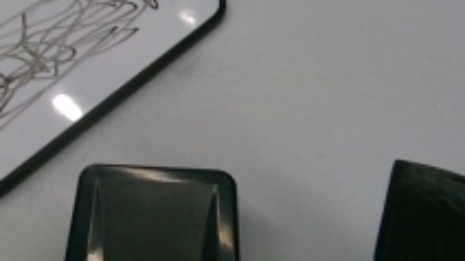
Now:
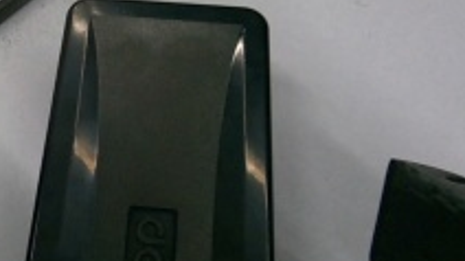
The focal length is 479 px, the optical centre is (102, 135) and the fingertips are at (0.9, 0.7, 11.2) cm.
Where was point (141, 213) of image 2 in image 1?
out of view
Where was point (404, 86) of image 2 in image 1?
[364, 225]
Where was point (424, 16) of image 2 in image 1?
[376, 165]
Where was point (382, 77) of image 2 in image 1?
[345, 218]
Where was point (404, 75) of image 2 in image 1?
[364, 216]
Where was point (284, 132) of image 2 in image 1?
out of view
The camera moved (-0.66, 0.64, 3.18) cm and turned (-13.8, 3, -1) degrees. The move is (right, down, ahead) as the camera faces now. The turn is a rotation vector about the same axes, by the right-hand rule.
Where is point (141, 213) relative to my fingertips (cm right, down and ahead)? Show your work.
Same point in image 1: out of view, so can't triangulate
Depth ~ 9.7 cm
Right of the camera = (x - centre x) * depth / focal length = (141 - 102) * 9.7 / 479 = 0.8 cm
Down from the camera = (y - centre y) * depth / focal length = (213 - 135) * 9.7 / 479 = 1.6 cm
Offset = (right, down, depth) - fingertips = (0.8, 1.6, 9.7) - (0.9, 0.7, 11.2) = (-0.1, 0.9, -1.5) cm
Between the fingers? yes
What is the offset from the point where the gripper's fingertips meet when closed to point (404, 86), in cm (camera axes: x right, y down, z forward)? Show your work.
Same point in image 1: (364, 225)
Lens distortion: small
Corrected for the turn = (364, 225) rotated by (13.8, -3, 1) degrees = (328, 112)
Disparity in x = 328 - 404 = -76 px
Pixels from centre = 328 - 102 = 226 px
Depth = (focal length * move right - pixels from centre * move ahead) / disparity = (479 * (-0.66) - 226 * 3.18) / (-76) = (-316.14 - 718.68) / (-76) = -1034.82 / (-76) = 13.6 cm
Right of the camera = (x - centre x) * depth / focal length = (404 - 102) * 13.6 / 479 = 8.6 cm
Down from the camera = (y - centre y) * depth / focal length = (86 - 135) * 13.6 / 479 = -1.4 cm
Offset = (right, down, depth) - fingertips = (8.6, -1.4, 13.6) - (0.9, 0.7, 11.2) = (7.7, -2.1, 2.4) cm
Between the fingers? no
